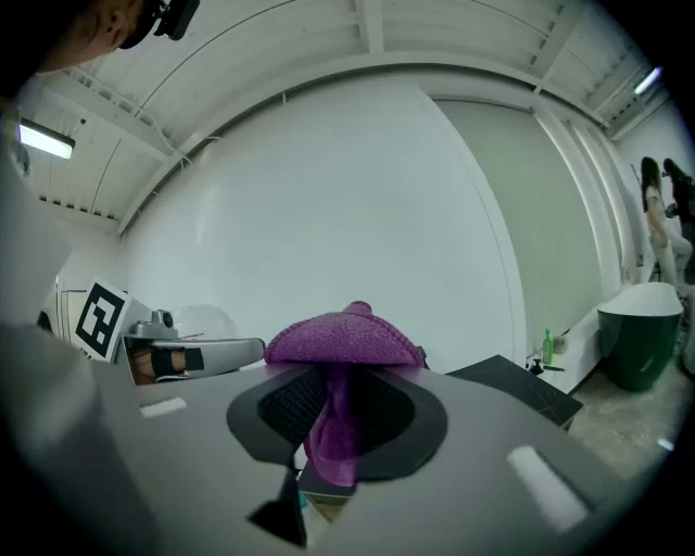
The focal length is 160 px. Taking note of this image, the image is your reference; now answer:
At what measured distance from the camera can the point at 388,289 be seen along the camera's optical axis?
2.328 ft

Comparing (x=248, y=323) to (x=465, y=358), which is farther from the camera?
(x=248, y=323)

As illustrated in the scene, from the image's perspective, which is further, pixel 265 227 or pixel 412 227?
pixel 265 227

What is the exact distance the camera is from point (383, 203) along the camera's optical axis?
731mm

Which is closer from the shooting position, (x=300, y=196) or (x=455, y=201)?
(x=455, y=201)

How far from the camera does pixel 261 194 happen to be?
2.818 ft

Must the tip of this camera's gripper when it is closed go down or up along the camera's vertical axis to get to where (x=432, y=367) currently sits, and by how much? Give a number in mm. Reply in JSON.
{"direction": "down", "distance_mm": 370}

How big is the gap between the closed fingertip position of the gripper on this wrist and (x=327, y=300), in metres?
0.655

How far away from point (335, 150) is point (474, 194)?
0.773 m

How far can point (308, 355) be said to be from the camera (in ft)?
0.289

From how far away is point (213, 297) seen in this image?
89.9 centimetres

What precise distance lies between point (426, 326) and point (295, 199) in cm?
90.2

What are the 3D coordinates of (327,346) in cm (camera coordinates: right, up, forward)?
(-1.2, -4.1, 8.9)

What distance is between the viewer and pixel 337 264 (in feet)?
2.473

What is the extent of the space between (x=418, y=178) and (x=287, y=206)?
27.35 inches

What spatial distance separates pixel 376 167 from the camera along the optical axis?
0.744 metres

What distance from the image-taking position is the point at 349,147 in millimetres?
775

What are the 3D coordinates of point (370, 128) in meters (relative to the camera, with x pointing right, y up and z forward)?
(0.132, 0.856, 0.760)

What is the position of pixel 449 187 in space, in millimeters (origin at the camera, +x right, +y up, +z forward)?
(496, 436, 675)

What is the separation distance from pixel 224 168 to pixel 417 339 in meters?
1.720

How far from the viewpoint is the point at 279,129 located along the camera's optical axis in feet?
2.876

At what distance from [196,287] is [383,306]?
50.86 inches

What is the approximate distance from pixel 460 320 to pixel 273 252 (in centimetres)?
98.0

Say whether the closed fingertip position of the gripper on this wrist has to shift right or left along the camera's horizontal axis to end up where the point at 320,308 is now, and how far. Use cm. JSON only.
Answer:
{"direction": "left", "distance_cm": 12.1}

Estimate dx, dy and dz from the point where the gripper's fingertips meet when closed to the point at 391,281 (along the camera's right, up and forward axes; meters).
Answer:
(0.199, 0.026, 0.602)
